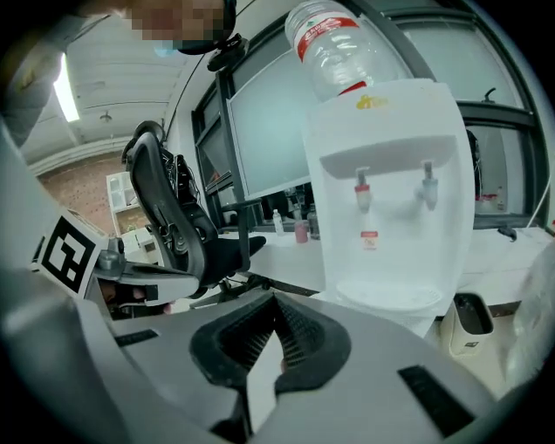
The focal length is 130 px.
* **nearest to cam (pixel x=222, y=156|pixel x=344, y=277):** Pixel x=344, y=277.
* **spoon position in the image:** Spoon not found.
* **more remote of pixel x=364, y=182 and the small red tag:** The small red tag.
